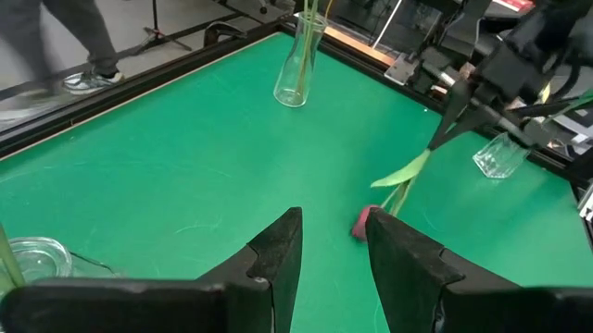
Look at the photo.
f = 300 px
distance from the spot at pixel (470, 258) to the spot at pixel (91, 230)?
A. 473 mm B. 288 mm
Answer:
A.
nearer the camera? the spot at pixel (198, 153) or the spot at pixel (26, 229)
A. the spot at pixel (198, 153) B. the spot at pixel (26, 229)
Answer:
B.
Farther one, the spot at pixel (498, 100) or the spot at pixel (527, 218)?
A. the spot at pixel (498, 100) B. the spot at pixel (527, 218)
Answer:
B.
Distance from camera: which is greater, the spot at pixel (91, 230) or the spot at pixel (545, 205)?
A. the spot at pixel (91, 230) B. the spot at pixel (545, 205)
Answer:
B.
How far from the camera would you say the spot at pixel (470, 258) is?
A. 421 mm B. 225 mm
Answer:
A.
